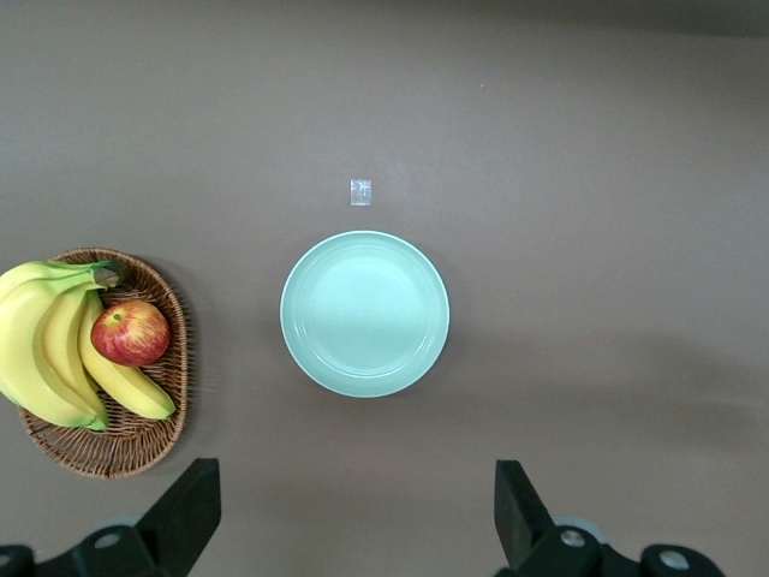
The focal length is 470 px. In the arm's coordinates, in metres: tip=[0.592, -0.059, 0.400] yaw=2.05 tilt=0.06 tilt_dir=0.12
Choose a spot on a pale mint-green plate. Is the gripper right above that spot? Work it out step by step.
Pale mint-green plate: pixel (364, 303)
Where the gripper would land: (386, 298)
Error right in the image ≈ -0.027 m
Error up in the image ≈ -0.006 m
Image right, in the arm's axes = (cos(yaw), sin(yaw)) = (cos(2.05), sin(2.05)) = (-0.461, 0.887)
Image up, in the arm's axes = (-sin(yaw), cos(yaw)) = (-0.887, -0.461)
Move = error right * image right + error up * image up = -0.027 * (-0.461, 0.887) + (-0.006) * (-0.887, -0.461) = (0.018, -0.021) m
New position = tip + move = (0.592, -0.059) + (0.018, -0.021) = (0.610, -0.080) m
Length of the move = sqrt(0.018^2 + (-0.021)^2) = 0.028 m
Lined up (within 0.02 m)? 0.028 >= 0.02, so no
